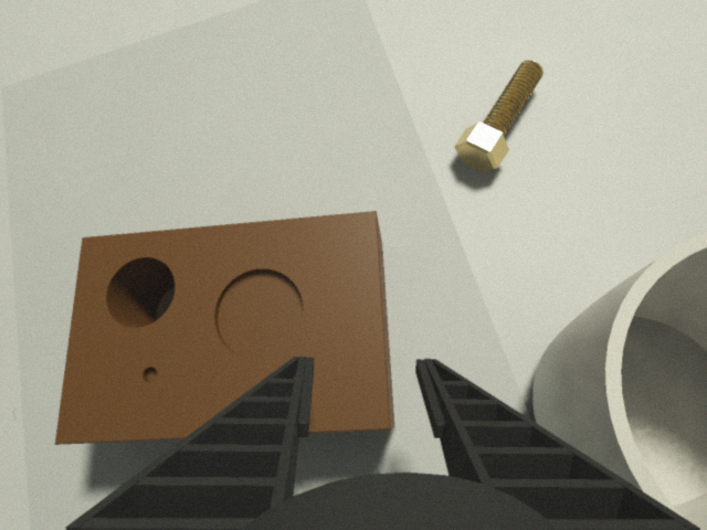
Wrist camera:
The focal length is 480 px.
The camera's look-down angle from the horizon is 72 degrees.
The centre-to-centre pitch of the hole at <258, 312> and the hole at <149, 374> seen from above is 0.044 m.
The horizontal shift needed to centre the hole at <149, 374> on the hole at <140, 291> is 0.031 m.
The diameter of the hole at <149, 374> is 0.005 m.
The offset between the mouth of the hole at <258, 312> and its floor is 0.003 m.
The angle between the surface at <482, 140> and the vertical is 88 degrees.
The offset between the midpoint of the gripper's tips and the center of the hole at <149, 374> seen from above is 0.078 m.
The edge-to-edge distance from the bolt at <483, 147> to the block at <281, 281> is 0.053 m.
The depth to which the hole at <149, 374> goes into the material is 0.003 m.
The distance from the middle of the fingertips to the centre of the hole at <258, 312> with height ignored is 0.045 m.
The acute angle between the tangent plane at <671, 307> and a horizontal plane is 86 degrees.
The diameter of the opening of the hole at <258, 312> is 0.033 m.
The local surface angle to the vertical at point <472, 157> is 0 degrees.
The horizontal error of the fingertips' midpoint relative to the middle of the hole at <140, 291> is 0.090 m.
